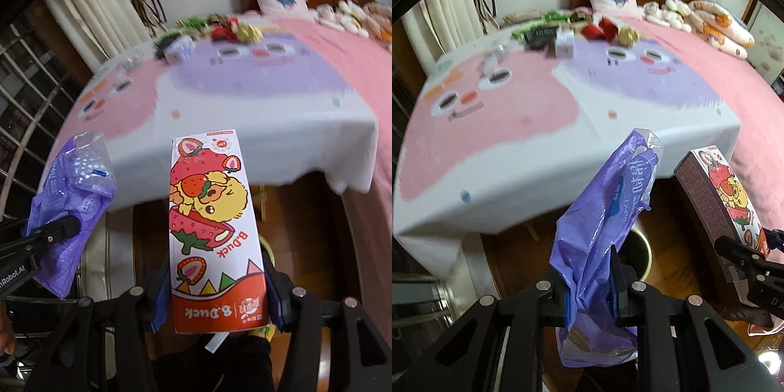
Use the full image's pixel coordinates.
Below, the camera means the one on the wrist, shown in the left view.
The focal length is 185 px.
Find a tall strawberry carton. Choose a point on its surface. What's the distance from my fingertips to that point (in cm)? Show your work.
Where the fingertips would meet: at (218, 258), depth ~ 12.9 cm
Tall strawberry carton: at (210, 216), depth ~ 10.5 cm
Ahead = object depth - fingertip depth = 10.5 - 12.9 = -2.4 cm
Right of the fingertips ~ -0.5 cm
Down from the fingertips ~ -3.1 cm
Total distance = sqrt(ahead**2 + right**2 + down**2) = sqrt((-2.4)**2 + (-0.5)**2 + (-3.1)**2) = 4.0 cm
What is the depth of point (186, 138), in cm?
13.2
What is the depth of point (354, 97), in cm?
18.9
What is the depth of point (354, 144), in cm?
21.6
